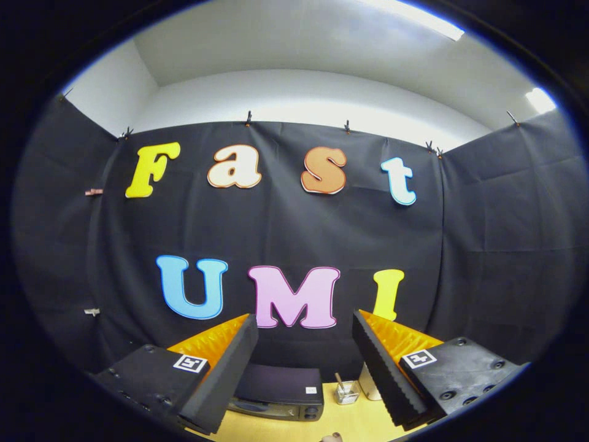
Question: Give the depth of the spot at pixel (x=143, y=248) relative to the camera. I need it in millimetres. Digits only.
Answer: 723

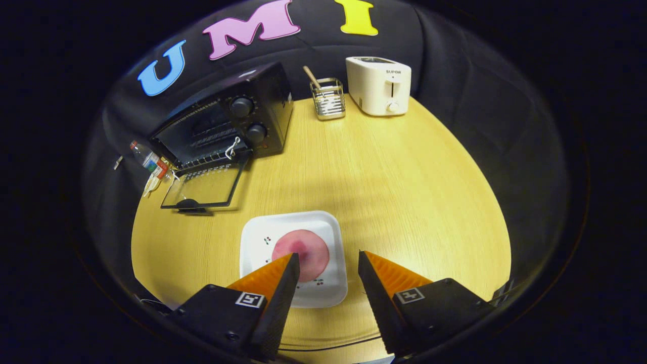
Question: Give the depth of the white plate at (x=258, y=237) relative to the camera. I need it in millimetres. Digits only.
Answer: 229

